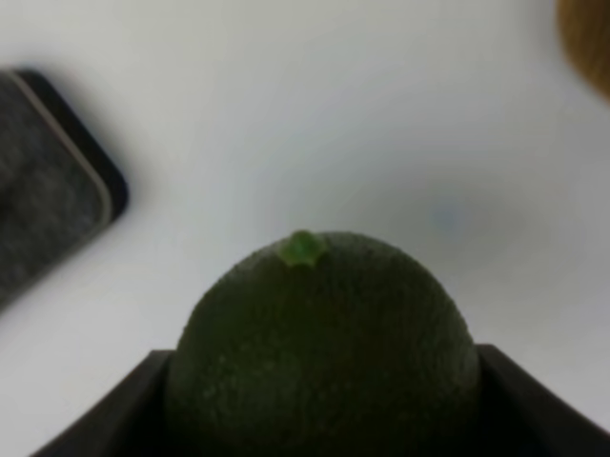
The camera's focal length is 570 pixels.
Prompt: What is the depth value of the spot at pixel (579, 381)? Report lengths in mm. Digits only.
Response: 174

Prompt: In three-dimensional space, how far apart are the spot at pixel (14, 78) and the spot at pixel (152, 289)? Report lengths in mm. Digits only.
Response: 72

Prompt: Between the spot at pixel (203, 420) and the spot at pixel (99, 58), which is nearer the lens?
Response: spot at pixel (203, 420)

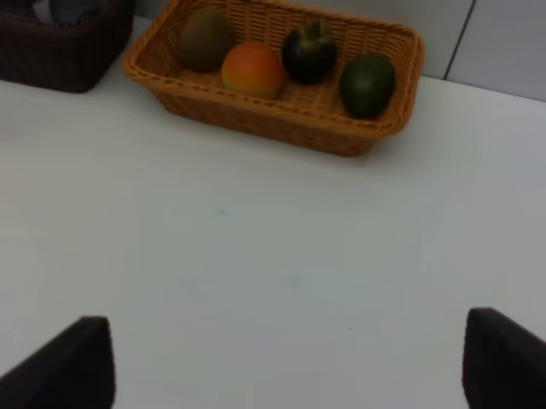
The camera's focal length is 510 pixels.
Prompt: What is the depth value of the spot at pixel (479, 92)? Report lengths in mm. Digits only.
Response: 640

Prompt: In three-dimensional space, how far apart are the spot at pixel (479, 92) and the orange basket near (255, 115)? Report lengths in mm. Digits only.
Response: 302

Prompt: Between the spot at pixel (270, 284) and the orange basket near (255, 115), which is nearer the lens?
Response: spot at pixel (270, 284)

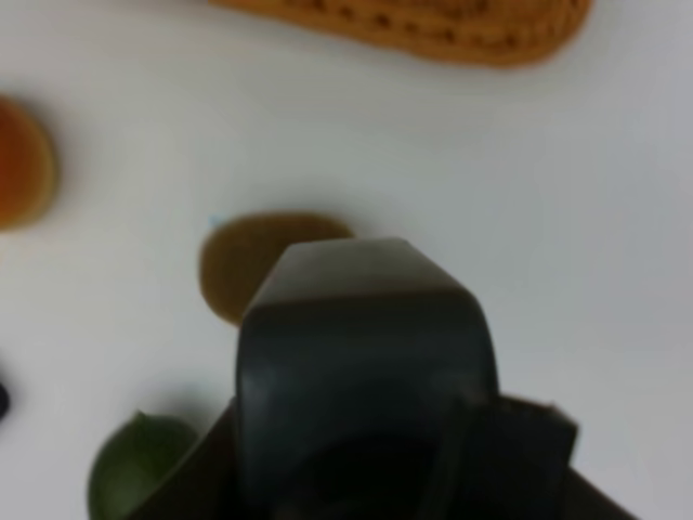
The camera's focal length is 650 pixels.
Prompt: What is the depth value of the kiwi near (261, 261)? Report lengths in mm. Digits only.
Response: 288

Prompt: In three-dimensional space, how far apart are the spot at pixel (597, 356) and the spot at pixel (50, 170)? Report lengths in mm. Digits only.
Response: 284

